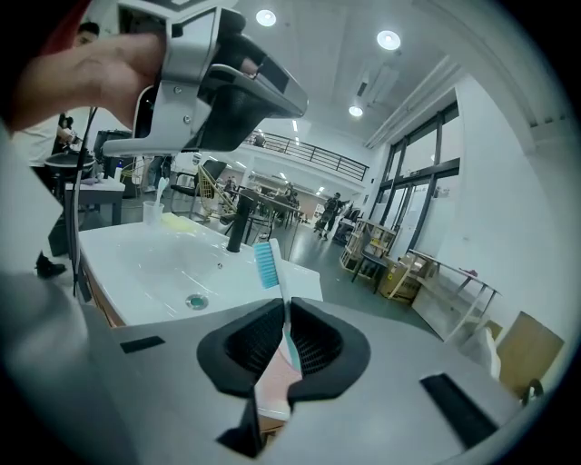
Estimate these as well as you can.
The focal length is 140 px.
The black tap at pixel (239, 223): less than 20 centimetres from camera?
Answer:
No.
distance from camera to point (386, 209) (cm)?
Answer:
Around 345.4 centimetres.
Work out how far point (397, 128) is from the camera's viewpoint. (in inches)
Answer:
I'd estimate 117.9 inches.
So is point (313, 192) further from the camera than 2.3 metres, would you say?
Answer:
Yes.
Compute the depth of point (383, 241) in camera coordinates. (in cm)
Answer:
Estimated at 193.0 centimetres.
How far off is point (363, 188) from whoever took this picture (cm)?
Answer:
Close to 482.9 centimetres.
